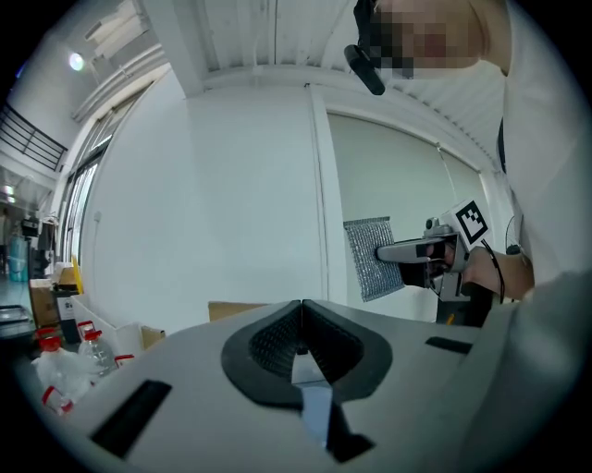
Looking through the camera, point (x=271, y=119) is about 0.80 m away.
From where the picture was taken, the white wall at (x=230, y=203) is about 0.69 m away.
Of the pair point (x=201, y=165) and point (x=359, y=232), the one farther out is point (x=201, y=165).
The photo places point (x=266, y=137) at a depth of 0.77 m.
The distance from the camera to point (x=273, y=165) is 0.75 m.
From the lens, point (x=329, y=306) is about 0.09 m away.
